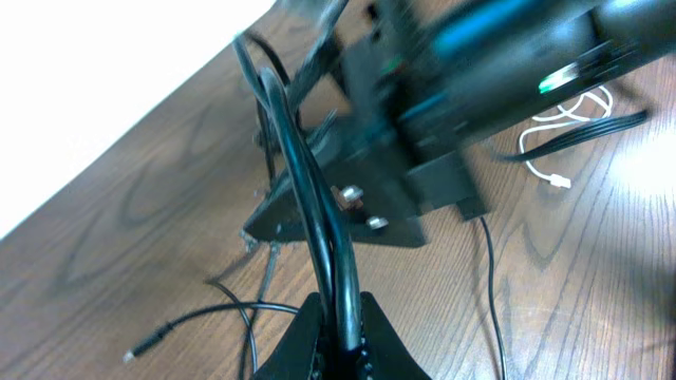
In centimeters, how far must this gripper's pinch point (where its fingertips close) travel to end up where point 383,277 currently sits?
31.8

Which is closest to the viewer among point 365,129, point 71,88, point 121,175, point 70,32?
point 365,129

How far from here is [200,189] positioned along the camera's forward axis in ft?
1.452

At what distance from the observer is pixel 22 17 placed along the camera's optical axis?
0.319 m

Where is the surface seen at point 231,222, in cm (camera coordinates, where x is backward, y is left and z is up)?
(-42.4, 13.4, -3.9)

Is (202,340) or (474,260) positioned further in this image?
(474,260)

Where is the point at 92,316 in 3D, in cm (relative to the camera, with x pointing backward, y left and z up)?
(-36.4, 26.6, -13.5)

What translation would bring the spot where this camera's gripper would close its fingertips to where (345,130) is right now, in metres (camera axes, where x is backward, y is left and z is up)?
(-0.025, -0.003, 0.055)

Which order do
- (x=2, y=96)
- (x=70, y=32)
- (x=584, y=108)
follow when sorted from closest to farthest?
(x=2, y=96), (x=70, y=32), (x=584, y=108)

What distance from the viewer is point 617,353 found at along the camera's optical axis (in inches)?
14.79

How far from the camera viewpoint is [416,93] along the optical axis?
0.367ft

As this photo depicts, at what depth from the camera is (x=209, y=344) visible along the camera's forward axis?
0.357 metres

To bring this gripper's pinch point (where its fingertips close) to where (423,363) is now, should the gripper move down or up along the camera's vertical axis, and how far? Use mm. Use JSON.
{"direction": "down", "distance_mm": 149}

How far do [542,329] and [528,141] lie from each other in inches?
10.55

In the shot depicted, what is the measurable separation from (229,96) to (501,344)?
1.598 ft

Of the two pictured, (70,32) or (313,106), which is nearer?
(70,32)

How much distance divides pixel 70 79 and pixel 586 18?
475mm

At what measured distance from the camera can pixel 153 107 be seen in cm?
50.3

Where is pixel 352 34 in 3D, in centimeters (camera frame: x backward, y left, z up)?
(-60.3, -2.1, 27.6)

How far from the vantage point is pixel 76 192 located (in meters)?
0.431

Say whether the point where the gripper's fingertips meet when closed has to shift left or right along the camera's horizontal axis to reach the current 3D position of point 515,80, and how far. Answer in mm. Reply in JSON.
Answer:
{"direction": "right", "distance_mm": 62}

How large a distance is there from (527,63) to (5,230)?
1.788 feet

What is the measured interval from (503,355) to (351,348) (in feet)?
1.222

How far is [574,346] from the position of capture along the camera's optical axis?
1.233 ft

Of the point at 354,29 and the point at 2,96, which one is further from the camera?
the point at 354,29

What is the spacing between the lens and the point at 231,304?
1.238 ft

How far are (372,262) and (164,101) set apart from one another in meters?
0.384
